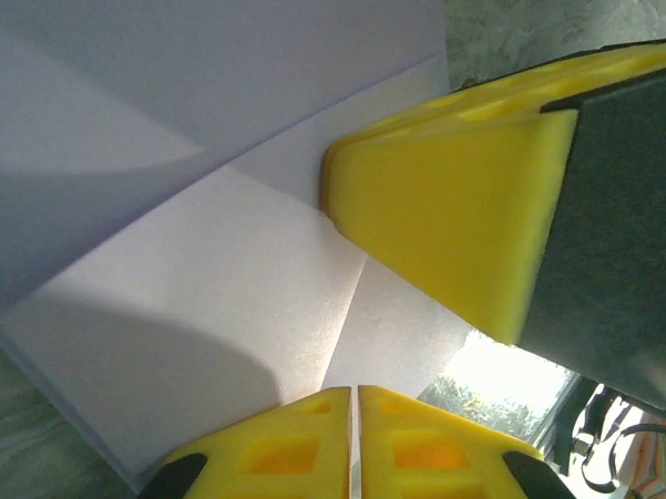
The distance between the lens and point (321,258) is 3.5 in.
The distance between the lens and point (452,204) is 2.5 in.
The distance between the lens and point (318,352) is 3.7 in.
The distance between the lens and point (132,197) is 2.4 in.
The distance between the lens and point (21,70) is 2.0 in.
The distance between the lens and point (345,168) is 3.0 in.
